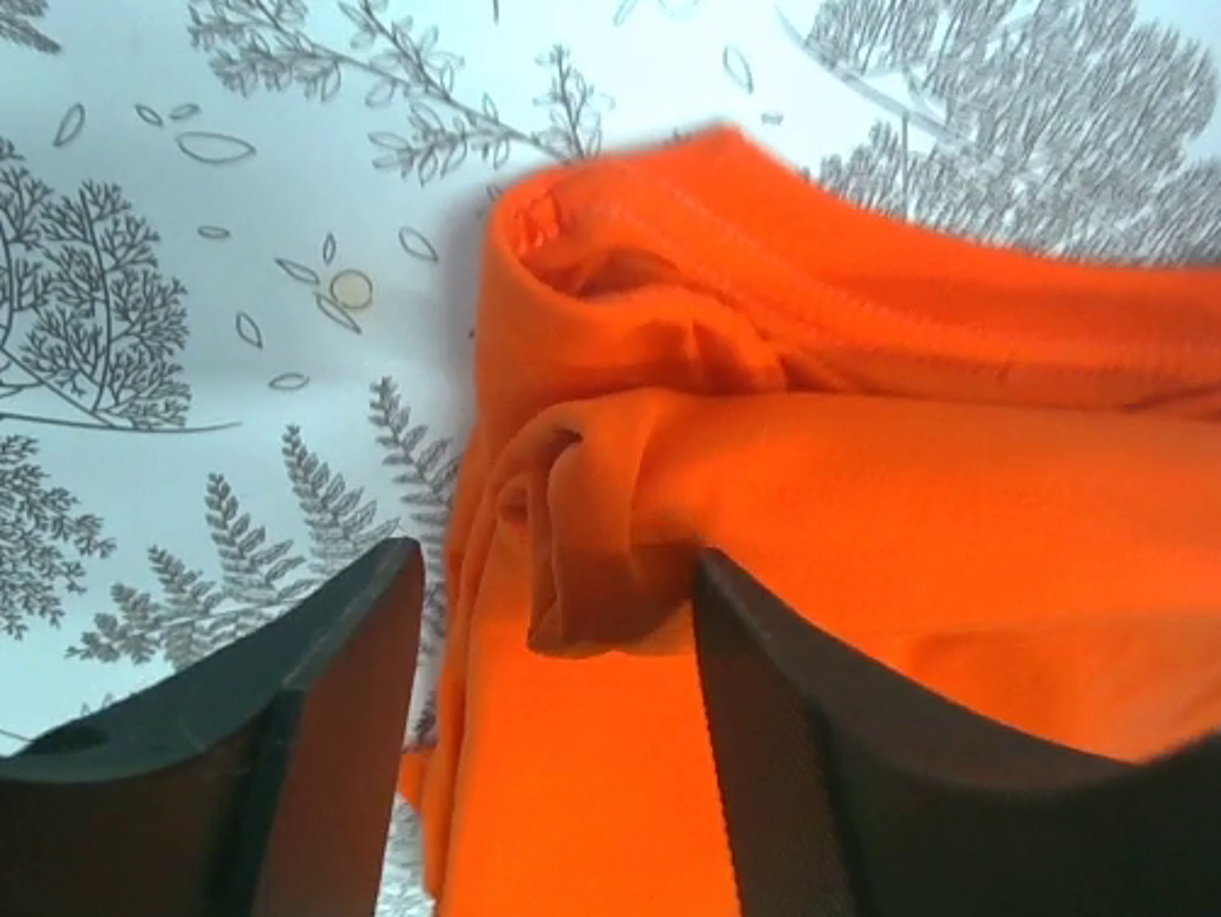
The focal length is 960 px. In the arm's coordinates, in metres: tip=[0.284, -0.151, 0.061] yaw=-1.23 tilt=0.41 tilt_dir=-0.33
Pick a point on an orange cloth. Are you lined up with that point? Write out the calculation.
Orange cloth: pixel (1054, 485)
Where the gripper would land: (548, 566)
Gap right in the picture ≈ 0.091 m
Gap up in the picture ≈ 0.002 m
Picture right, in the arm's axes = (cos(yaw), sin(yaw)) = (cos(-1.23), sin(-1.23)) = (0.334, -0.942)
Picture up, in the arm's axes = (-sin(yaw), cos(yaw)) = (0.942, 0.334)
Move = gap right · picture right + gap up · picture up = 0.091 · (0.334, -0.942) + 0.002 · (0.942, 0.334) = (0.032, -0.085) m
Goal = tip + move = (0.284, -0.151) + (0.032, -0.085) = (0.316, -0.236) m
Length of the move = √(0.032² + (-0.085)²) = 0.091 m
Lined up (within 0.02 m)? 0.091 ≥ 0.02, so no
